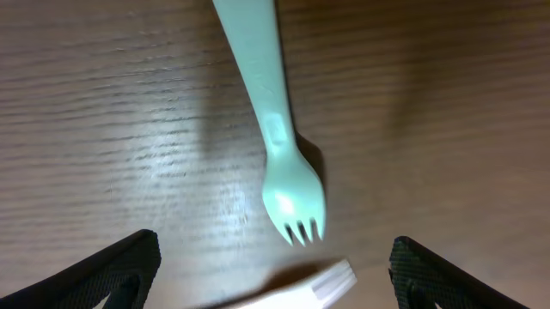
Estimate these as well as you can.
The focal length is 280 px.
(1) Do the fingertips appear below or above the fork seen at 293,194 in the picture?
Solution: below
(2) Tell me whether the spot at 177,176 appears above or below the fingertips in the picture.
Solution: above
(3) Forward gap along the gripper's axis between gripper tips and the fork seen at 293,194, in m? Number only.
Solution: 0.028
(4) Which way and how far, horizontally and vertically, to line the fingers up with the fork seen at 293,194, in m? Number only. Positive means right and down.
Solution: 0.009, -0.007
